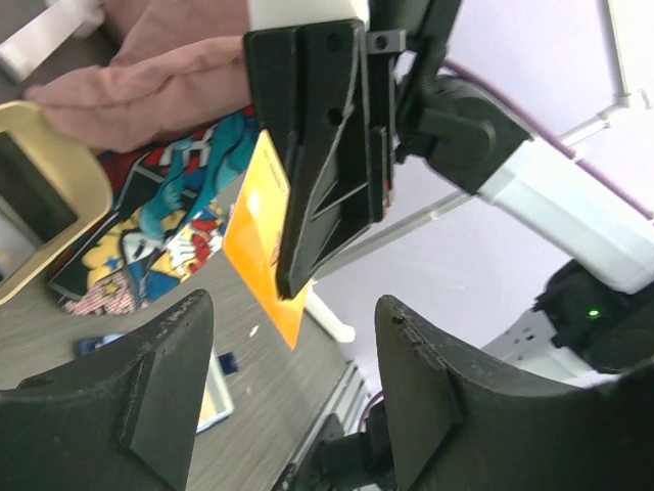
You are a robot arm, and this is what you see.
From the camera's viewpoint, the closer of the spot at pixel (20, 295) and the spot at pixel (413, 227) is the spot at pixel (20, 295).
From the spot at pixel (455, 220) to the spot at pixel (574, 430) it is 79.0cm.
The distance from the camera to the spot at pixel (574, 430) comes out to 4.8cm.
